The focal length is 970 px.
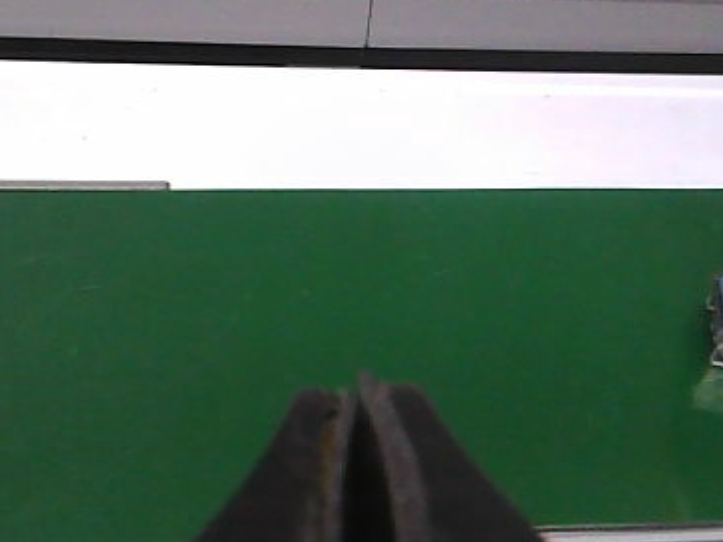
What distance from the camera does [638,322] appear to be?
13.88 inches

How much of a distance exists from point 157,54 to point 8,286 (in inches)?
9.90

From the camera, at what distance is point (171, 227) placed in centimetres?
36.6

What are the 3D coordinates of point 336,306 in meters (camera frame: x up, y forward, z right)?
(-0.013, 0.346, -0.009)

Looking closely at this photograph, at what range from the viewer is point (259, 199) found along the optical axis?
380 millimetres

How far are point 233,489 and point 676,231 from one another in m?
0.204

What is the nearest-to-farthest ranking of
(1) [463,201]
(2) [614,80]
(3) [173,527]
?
(3) [173,527] → (1) [463,201] → (2) [614,80]

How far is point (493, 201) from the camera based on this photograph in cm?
39.0

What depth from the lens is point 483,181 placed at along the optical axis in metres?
0.505

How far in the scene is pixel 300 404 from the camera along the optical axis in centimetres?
11.2

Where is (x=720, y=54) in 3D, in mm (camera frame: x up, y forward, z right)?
(131, 589, 217)

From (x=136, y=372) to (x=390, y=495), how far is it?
240mm

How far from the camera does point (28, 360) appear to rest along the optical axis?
31.9 centimetres

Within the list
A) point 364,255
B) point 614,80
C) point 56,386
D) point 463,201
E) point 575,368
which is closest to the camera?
point 56,386

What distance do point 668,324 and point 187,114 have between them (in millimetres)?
283

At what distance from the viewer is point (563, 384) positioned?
1.084 ft

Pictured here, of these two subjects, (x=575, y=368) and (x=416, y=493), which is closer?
(x=416, y=493)

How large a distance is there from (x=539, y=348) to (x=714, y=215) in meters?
0.109

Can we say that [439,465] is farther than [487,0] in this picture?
No

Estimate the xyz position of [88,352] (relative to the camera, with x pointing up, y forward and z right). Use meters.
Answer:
(-0.027, 0.323, -0.090)

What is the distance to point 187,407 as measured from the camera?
312mm

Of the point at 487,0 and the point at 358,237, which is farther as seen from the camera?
the point at 487,0

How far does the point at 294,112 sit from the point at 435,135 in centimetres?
7.8
